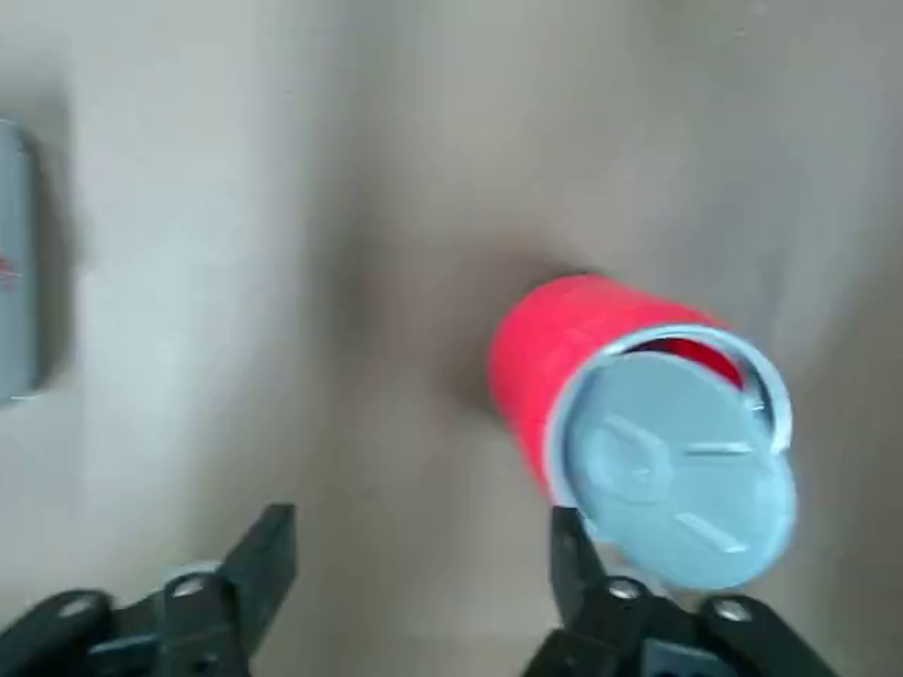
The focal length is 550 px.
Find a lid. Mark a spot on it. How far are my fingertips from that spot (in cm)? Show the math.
Where the fingertips would meet: at (425, 524), depth ≈ 15.6 cm
Lid: at (675, 476), depth ≈ 35.9 cm
Ahead = object depth - fingertip depth = 35.9 - 15.6 = 20.3 cm
Right of the fingertips ≈ 15.4 cm
Down from the fingertips ≈ 3.5 cm
Total distance = √(ahead² + right² + down²) = √(20.3² + 15.4² + 3.5²) = 25.7 cm
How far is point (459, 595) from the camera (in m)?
0.619
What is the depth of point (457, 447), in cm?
58.1
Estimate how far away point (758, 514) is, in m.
0.326
